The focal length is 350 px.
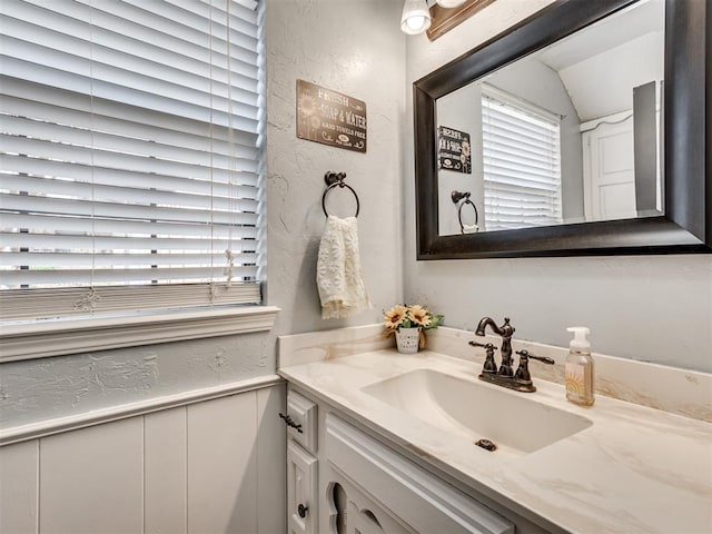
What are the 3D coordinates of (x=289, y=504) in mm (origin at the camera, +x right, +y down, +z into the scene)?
(-196, 703, 1046)

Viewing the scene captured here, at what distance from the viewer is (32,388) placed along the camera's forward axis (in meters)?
0.76

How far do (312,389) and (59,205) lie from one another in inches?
28.6

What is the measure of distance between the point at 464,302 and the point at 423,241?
0.85 ft

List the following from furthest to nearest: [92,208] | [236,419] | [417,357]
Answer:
[417,357], [236,419], [92,208]

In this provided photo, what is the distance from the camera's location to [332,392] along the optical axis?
854 millimetres

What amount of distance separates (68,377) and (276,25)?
1.10 m

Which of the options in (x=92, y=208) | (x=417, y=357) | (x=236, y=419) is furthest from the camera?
(x=417, y=357)

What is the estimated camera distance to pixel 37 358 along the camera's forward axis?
760mm

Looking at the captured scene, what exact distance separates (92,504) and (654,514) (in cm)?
106

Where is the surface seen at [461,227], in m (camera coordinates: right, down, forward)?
(0.35, -0.13, 1.17)

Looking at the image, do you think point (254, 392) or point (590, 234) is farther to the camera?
point (254, 392)

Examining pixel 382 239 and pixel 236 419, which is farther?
pixel 382 239

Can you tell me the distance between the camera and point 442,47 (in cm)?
123

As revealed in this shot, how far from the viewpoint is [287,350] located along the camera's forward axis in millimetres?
1081

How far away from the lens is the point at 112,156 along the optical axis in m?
0.86

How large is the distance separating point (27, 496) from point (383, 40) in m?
1.66

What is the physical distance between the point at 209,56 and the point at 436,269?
38.0 inches

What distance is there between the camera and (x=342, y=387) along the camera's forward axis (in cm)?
89

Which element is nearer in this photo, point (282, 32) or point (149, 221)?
point (149, 221)

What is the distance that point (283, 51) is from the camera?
1.09 metres

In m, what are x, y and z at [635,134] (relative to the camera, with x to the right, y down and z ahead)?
(0.61, -0.29, 0.78)

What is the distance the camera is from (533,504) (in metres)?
0.45
